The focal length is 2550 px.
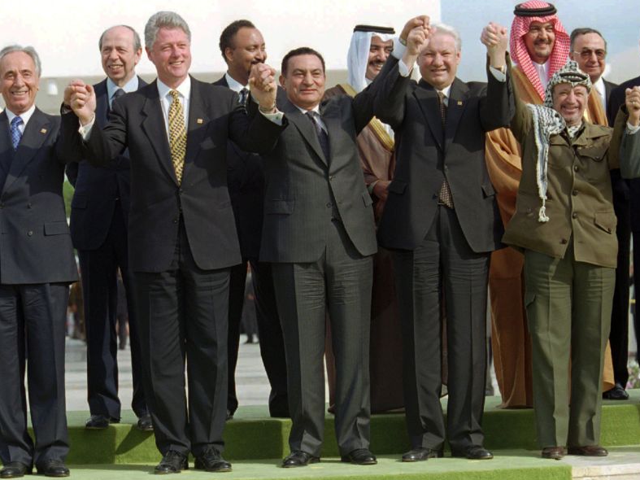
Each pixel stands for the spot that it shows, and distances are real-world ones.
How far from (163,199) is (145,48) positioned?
1047mm

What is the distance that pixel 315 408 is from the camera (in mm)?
11978

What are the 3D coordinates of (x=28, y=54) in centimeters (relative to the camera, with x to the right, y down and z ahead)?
(-138, -87, 1199)

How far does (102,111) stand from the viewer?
43.2 ft

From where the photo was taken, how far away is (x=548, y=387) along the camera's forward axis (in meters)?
12.5

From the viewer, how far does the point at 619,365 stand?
14.4 metres

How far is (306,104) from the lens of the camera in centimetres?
1220

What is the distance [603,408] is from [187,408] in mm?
2193

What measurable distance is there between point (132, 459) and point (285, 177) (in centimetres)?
171

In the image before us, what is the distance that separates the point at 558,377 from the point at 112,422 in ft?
7.49

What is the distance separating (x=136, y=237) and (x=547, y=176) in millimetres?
2100

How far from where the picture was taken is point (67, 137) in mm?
11661

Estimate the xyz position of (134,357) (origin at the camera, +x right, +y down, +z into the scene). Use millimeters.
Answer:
(-966, 612, 13252)

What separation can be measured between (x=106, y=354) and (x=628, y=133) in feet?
9.38

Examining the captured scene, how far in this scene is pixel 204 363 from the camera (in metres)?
12.0

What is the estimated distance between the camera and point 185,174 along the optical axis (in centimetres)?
1187

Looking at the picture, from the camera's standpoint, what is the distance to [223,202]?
12017mm

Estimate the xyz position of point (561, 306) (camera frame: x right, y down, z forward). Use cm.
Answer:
(118, 32, 1251)
